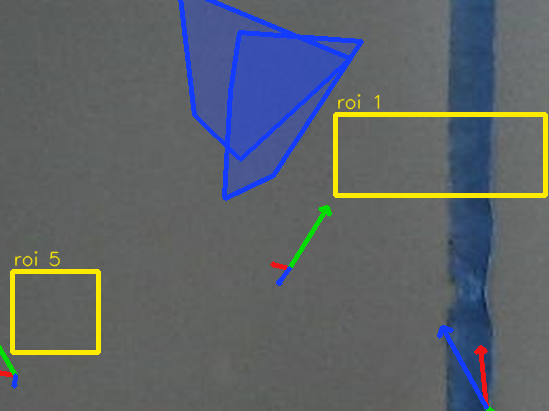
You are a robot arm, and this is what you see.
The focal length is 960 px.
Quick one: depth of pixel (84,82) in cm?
about 23 cm
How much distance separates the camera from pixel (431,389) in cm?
about 21 cm
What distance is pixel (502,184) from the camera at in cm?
about 21 cm
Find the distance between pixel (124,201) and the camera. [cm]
about 22 cm
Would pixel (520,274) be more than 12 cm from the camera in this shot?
yes
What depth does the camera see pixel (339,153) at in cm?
about 22 cm
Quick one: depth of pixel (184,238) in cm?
about 22 cm
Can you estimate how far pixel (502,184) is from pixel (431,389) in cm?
about 5 cm
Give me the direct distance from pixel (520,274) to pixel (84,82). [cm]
about 11 cm
